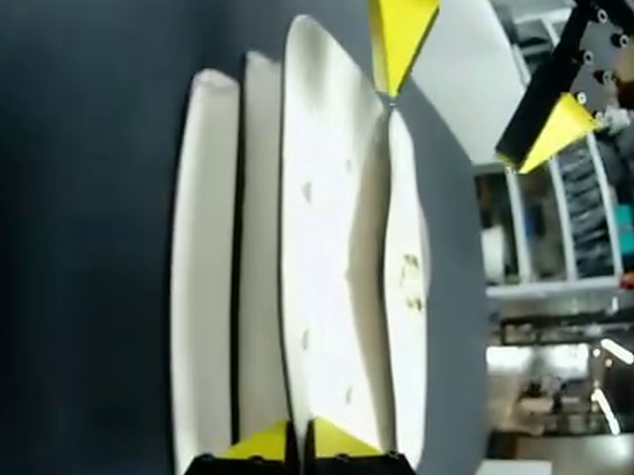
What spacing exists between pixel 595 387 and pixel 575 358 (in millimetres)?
404

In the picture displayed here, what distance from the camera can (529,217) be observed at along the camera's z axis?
2.321 meters

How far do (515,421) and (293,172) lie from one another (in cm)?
421.7

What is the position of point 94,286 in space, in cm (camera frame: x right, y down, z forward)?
(-7.4, 1.5, 10.4)

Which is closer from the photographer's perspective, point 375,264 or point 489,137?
point 375,264

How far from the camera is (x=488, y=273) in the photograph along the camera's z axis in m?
2.246

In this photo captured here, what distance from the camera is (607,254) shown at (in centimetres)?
179.8

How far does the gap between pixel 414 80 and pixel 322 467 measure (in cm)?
47.9

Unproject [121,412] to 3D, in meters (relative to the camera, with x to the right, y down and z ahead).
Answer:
(-0.068, 0.059, 0.101)

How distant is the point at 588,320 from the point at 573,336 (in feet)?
0.569

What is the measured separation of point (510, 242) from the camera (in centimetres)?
233.8

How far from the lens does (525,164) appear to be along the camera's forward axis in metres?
0.117

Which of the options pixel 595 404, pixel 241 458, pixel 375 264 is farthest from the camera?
pixel 595 404

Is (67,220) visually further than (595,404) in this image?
No

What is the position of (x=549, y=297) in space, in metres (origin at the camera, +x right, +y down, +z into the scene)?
(1.570, 0.347, 2.047)

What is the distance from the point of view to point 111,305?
10.8 centimetres

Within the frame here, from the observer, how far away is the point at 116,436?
97mm

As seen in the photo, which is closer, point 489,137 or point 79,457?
point 79,457

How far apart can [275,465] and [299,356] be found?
3.7 cm

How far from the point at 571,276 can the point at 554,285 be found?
0.666 ft

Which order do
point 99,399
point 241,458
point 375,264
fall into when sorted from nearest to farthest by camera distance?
1. point 241,458
2. point 99,399
3. point 375,264

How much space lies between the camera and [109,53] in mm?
118

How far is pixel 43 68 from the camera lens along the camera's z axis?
94mm
